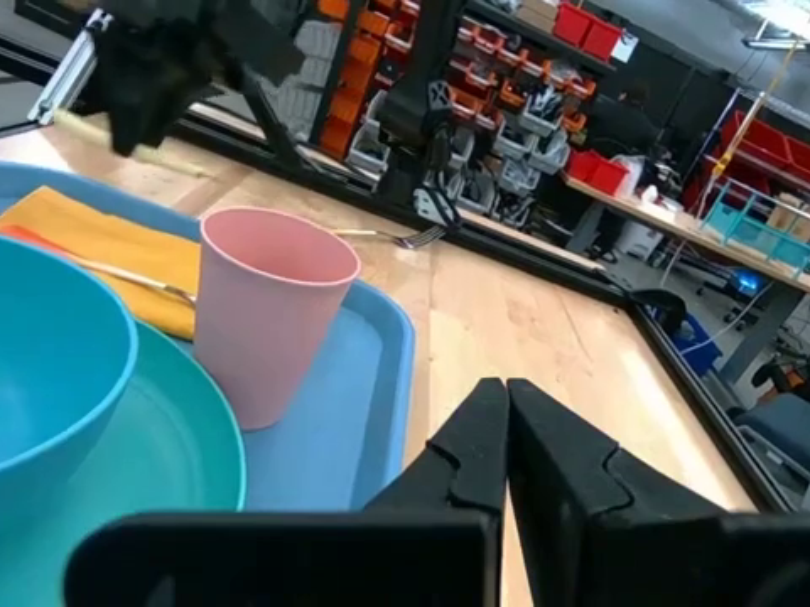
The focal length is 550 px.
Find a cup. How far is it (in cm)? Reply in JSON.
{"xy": [279, 317], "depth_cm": 26.0}
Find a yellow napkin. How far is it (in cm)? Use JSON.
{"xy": [105, 238], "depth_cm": 39.6}
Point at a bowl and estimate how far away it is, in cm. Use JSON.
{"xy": [19, 326], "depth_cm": 24.9}
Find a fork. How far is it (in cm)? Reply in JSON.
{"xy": [417, 241], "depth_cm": 67.5}
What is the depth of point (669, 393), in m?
0.606
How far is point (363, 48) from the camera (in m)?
2.132
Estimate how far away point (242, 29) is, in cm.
34.2
